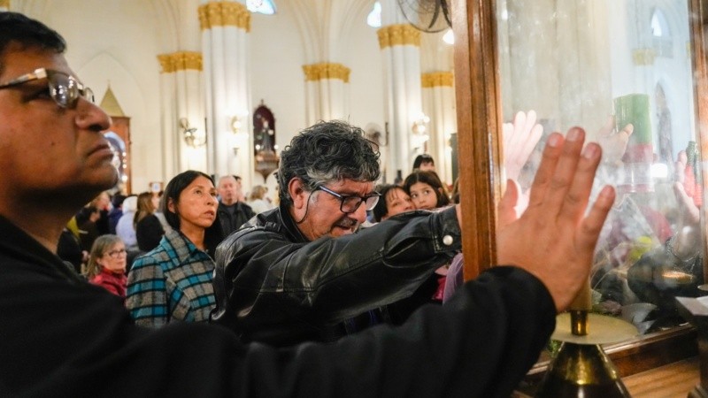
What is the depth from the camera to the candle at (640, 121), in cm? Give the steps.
Edges: (631, 93), (636, 162)
Real size across the view ~ 14.8 cm
Size in the image = sqrt((636 - 631)**2 + (162 - 93)**2) = 69 px
Focal length ~ 550 px
Distance = focal length * real size / size in the image = 550 * 14.8 / 69 = 118.0 cm
